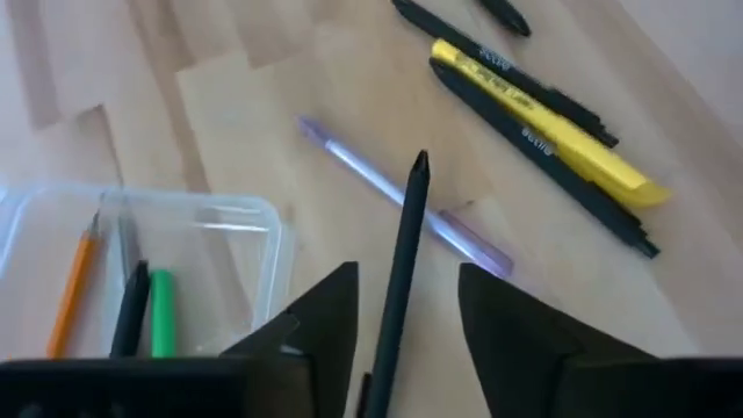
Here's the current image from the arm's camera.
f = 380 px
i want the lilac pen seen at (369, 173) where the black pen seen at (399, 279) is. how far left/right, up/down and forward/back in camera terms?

right by 14 mm, down by 51 mm and back by 27 mm

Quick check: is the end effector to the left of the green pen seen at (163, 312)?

no

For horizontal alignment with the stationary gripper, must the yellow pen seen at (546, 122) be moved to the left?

yes

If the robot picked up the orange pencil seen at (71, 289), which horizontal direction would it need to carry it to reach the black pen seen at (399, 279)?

right

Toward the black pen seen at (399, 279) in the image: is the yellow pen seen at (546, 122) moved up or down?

down

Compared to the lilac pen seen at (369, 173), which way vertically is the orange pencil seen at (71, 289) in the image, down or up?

down

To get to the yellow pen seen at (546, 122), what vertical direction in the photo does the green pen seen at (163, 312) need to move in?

up

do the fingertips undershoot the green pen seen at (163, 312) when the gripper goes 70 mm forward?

no

